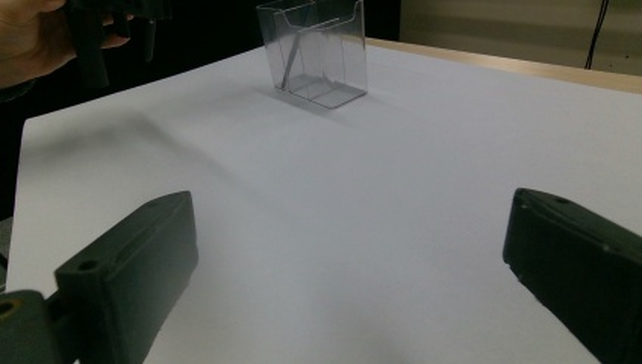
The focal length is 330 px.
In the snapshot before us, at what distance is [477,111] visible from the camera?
0.32 m

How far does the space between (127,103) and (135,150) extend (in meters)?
0.17

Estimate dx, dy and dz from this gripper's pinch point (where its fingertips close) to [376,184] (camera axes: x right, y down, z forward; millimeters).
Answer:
(33, -5, 136)

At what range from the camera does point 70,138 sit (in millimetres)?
405

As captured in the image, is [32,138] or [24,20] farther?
[32,138]

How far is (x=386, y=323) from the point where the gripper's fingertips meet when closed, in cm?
8.3

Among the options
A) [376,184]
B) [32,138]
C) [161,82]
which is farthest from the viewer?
[161,82]

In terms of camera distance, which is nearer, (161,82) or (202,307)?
(202,307)

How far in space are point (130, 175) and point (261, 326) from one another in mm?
225

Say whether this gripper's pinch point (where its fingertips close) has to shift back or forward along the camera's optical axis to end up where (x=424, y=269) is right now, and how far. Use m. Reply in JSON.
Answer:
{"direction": "forward", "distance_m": 0.070}

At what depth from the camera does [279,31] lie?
364mm

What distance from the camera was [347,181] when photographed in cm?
25.7

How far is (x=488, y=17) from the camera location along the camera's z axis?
135.0 centimetres

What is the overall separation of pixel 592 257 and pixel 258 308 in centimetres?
15.5

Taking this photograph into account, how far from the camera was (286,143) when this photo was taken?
1.050 feet

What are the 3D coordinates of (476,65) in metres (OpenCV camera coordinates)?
(0.194, -0.144, 0.408)

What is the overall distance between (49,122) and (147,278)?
540 mm

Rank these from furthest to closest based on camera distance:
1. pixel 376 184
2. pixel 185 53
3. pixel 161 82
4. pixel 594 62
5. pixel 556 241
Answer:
pixel 594 62 → pixel 185 53 → pixel 161 82 → pixel 376 184 → pixel 556 241

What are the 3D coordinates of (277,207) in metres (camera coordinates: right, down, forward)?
(-0.032, 0.019, 0.245)

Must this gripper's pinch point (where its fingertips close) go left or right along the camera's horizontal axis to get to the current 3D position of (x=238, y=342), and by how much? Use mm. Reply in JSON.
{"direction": "left", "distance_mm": 50}

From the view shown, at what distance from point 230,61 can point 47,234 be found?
0.41 m

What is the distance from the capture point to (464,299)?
0.16m

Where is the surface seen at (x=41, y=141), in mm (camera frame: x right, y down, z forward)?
(-348, -50, 408)

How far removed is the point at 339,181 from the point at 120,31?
278 mm

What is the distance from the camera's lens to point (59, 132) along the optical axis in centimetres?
42.4

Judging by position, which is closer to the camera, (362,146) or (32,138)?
(362,146)

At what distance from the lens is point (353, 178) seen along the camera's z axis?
0.26 metres
